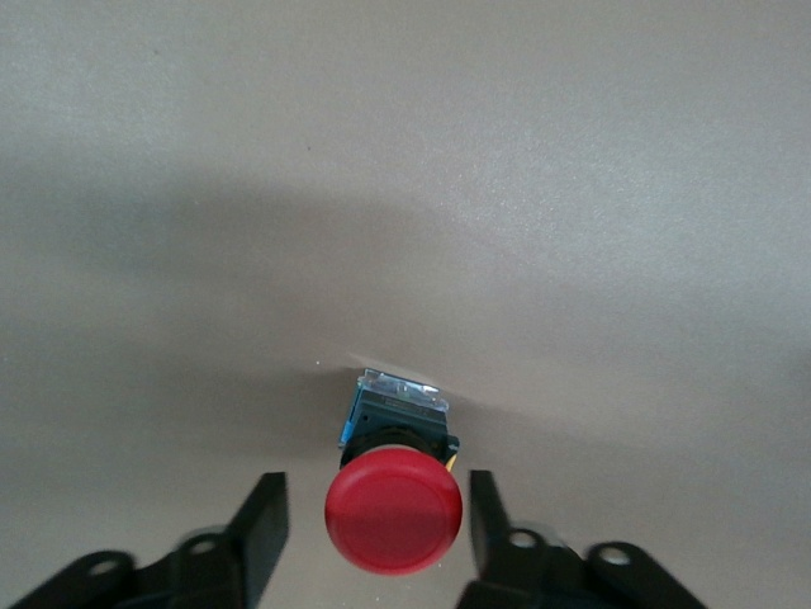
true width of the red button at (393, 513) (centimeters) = 4
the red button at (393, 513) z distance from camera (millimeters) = 133
